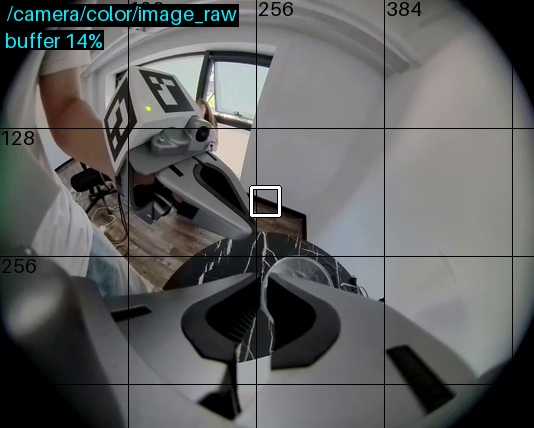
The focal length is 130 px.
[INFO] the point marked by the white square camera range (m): 1.79
